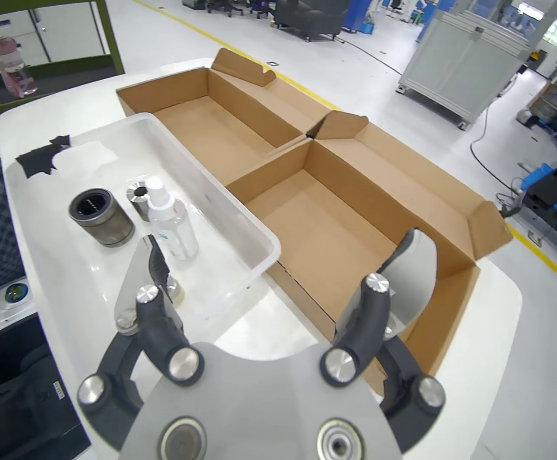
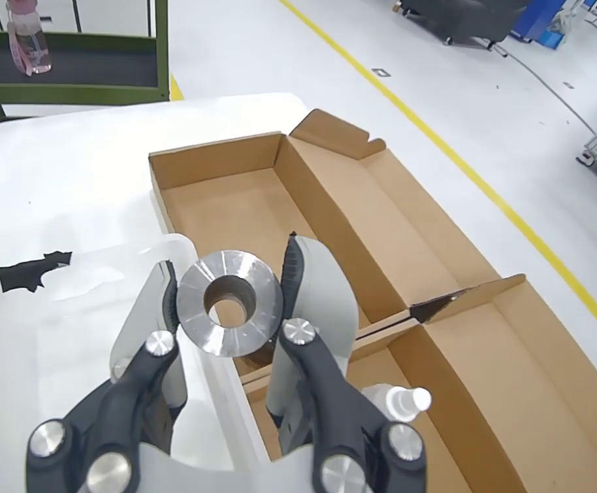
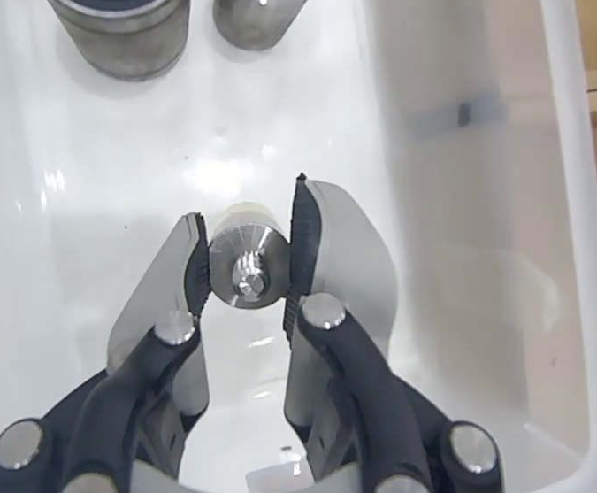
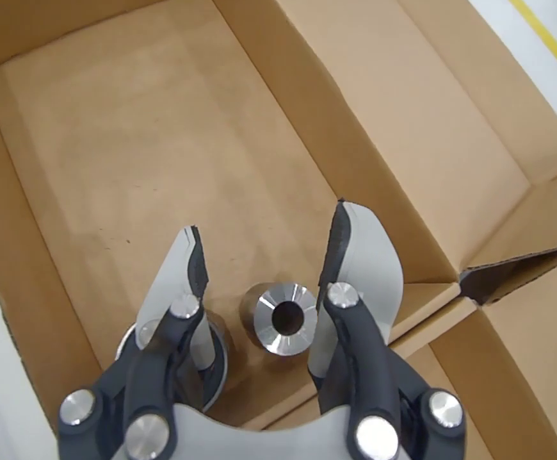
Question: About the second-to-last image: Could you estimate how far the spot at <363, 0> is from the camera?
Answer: About 0.205 m

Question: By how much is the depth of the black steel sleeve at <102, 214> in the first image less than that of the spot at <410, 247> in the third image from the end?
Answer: 0.241 m

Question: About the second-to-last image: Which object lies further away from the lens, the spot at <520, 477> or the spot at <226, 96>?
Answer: The spot at <226, 96>

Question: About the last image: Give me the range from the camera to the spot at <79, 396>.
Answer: About 0.069 m

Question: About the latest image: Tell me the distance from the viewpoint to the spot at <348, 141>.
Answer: About 0.194 m

